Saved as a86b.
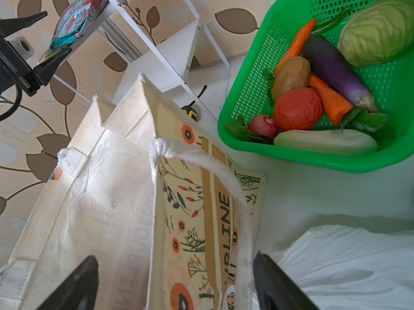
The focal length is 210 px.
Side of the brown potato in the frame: right.
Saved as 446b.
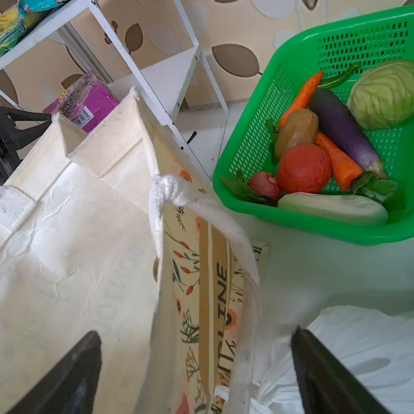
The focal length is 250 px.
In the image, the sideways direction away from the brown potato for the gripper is left.
